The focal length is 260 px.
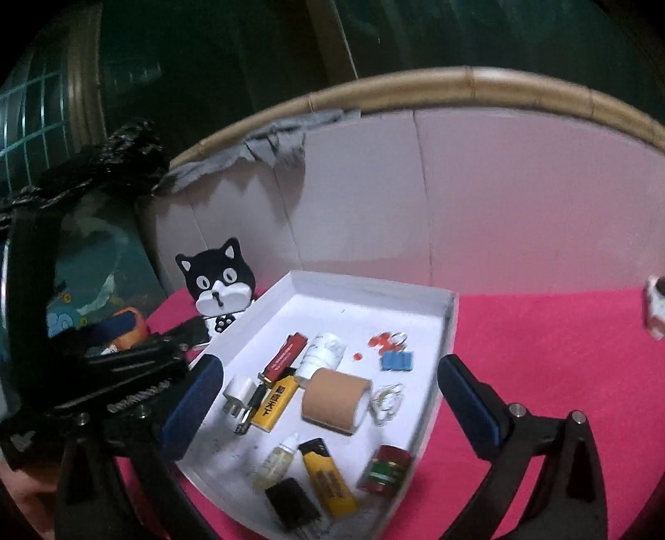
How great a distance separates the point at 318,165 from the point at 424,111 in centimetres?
14.9

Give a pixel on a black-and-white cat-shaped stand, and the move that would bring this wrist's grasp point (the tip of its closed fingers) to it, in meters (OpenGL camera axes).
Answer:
(218, 287), offset (-0.178, 0.025, -0.252)

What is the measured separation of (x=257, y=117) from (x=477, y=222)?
342mm

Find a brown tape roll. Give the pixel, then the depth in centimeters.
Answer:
[335, 401], 19.0 centimeters

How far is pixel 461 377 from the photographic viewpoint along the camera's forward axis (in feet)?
0.29

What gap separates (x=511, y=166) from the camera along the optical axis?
219 mm

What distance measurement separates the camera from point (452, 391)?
0.302ft

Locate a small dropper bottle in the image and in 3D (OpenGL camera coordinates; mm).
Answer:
(281, 457), at (-41, -151, -177)

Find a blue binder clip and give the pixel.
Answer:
[397,360]

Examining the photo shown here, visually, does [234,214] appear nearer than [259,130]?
No

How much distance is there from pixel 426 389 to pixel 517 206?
24.0 centimetres

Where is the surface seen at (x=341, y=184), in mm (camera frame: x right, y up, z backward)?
(15, 122, -308)

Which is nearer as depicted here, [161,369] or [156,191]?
[161,369]

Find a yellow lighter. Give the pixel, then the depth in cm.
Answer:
[277,401], 23.2 cm

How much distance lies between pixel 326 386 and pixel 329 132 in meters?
0.28

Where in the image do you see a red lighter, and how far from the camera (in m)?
(287, 353), 0.281 m

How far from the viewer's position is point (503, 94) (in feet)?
0.64

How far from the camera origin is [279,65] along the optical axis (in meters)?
0.32

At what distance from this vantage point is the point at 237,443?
0.20m

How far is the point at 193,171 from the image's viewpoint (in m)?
0.36

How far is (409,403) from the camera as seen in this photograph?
0.22m

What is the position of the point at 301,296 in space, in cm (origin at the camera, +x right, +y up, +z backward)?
(-4.5, -2.6, -40.1)

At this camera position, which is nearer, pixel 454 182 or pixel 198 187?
pixel 454 182
